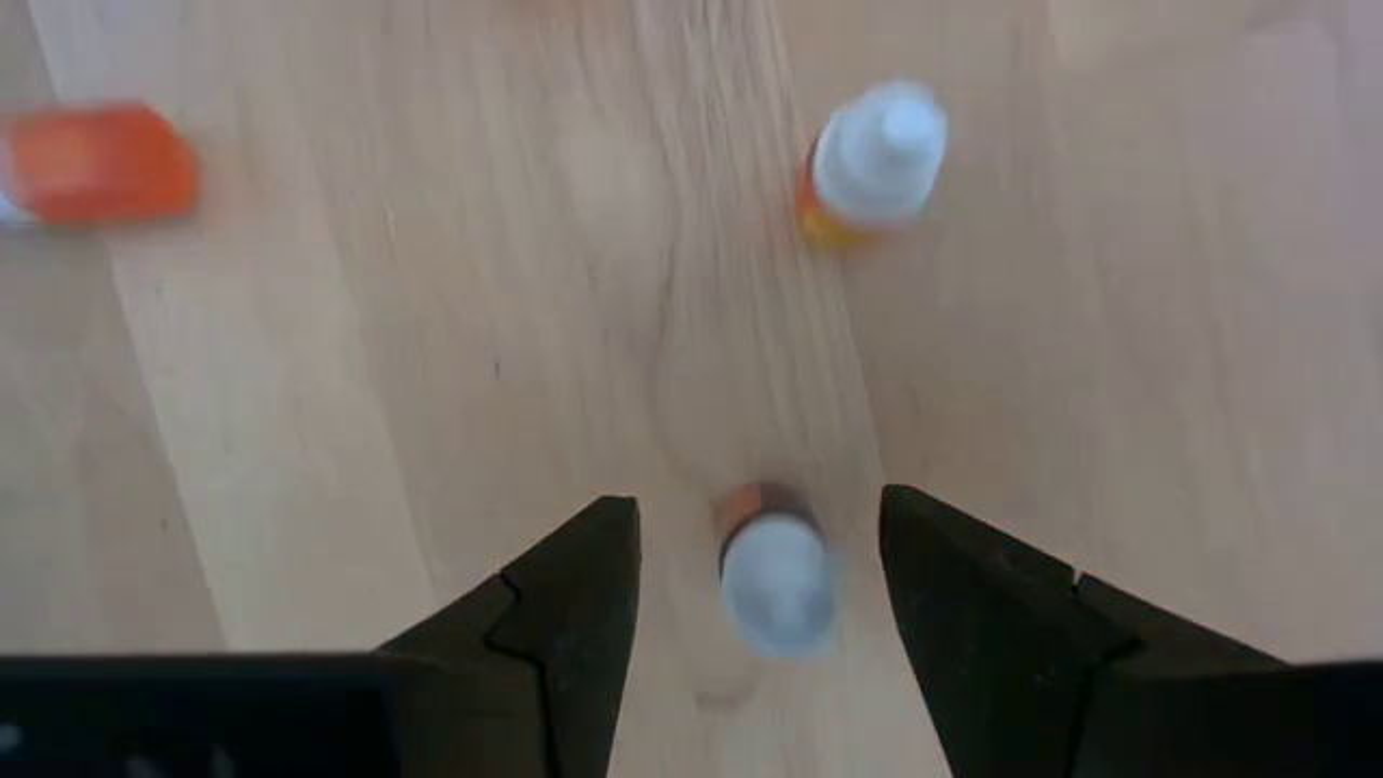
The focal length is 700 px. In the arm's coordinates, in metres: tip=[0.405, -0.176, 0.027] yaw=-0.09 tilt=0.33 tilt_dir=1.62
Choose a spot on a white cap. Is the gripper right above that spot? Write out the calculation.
White cap: pixel (774, 565)
Going straight down, the gripper lands at: (762, 512)
Gap right in the picture ≈ 0.001 m
Gap up in the picture ≈ -0.005 m
Picture right, in the arm's axes = (cos(yaw), sin(yaw)) = (cos(-0.09), sin(-0.09)) = (0.996, -0.090)
Picture up, in the arm's axes = (-sin(yaw), cos(yaw)) = (0.090, 0.996)
Move = gap right * picture right + gap up * picture up = 0.001 * (0.996, -0.090) + (-0.005) * (0.090, 0.996) = (0.001, -0.005) m
Goal = tip + move = (0.405, -0.176) + (0.001, -0.005) = (0.406, -0.181) m
Distance to move = sqrt(0.001^2 + (-0.005)^2) = 0.005 m
Lined up (within 0.02 m)? 0.005 < 0.02, so yes
